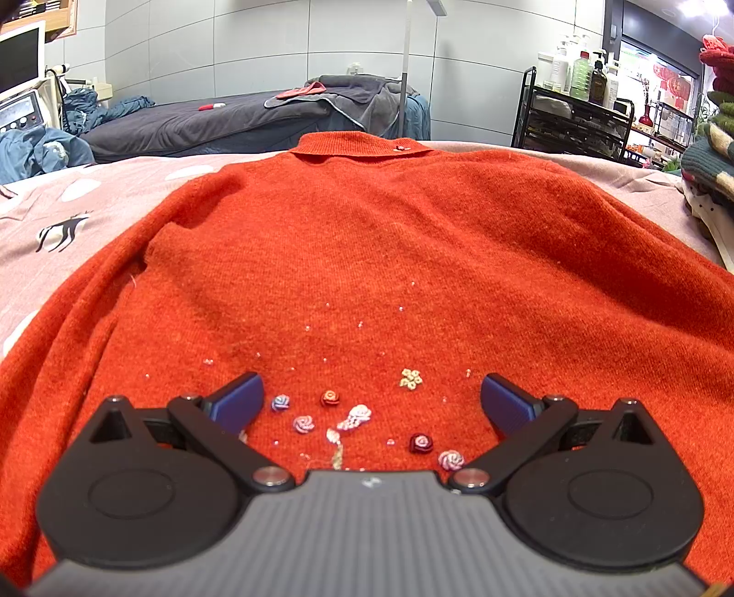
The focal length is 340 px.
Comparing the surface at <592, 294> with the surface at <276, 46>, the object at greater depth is the surface at <276, 46>.
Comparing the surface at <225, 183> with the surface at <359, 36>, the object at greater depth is the surface at <359, 36>.
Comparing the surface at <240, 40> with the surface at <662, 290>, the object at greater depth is the surface at <240, 40>.
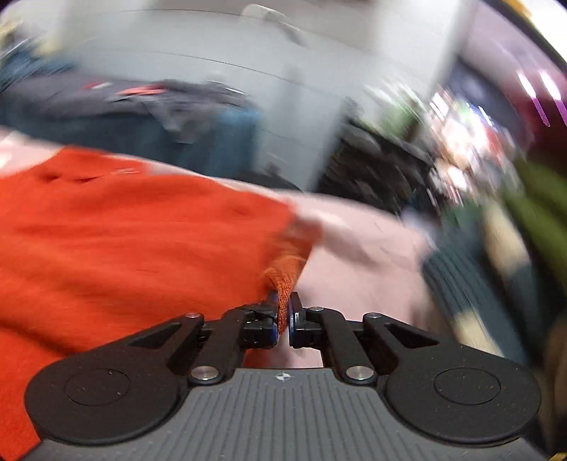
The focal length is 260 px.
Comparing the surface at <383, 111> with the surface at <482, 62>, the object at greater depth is the surface at <482, 62>.
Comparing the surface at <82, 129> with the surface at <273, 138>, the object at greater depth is the surface at <273, 138>.
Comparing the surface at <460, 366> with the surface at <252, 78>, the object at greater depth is the surface at <252, 78>.
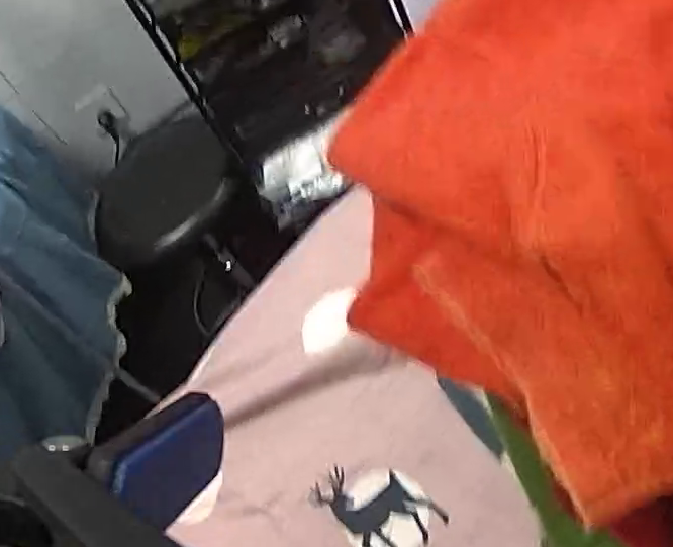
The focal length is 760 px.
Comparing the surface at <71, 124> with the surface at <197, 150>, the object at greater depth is the surface at <71, 124>.
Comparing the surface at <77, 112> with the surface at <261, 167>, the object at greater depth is the surface at <77, 112>.
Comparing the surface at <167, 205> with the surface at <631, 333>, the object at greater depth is the surface at <167, 205>.
